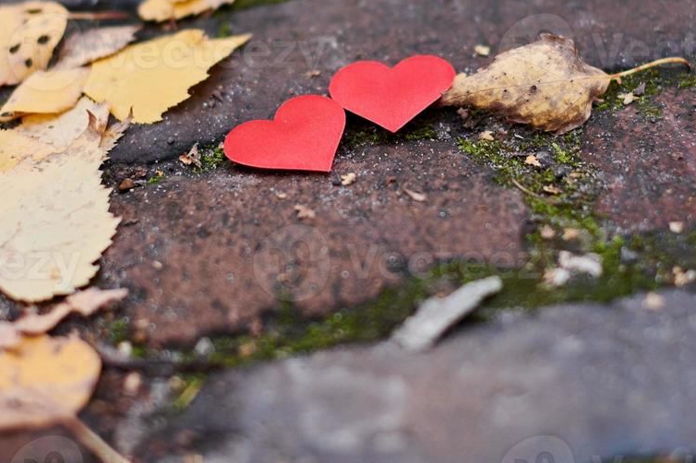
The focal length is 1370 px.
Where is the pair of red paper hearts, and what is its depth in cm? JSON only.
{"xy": [327, 116], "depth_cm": 38.5}
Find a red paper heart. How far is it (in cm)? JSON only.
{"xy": [390, 89], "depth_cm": 39.1}
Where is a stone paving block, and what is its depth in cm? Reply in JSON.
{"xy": [471, 19], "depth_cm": 42.3}
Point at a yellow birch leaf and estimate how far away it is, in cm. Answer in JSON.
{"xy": [31, 223], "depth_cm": 36.5}
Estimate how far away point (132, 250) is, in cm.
35.9
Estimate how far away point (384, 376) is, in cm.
32.7
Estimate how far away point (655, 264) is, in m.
0.347
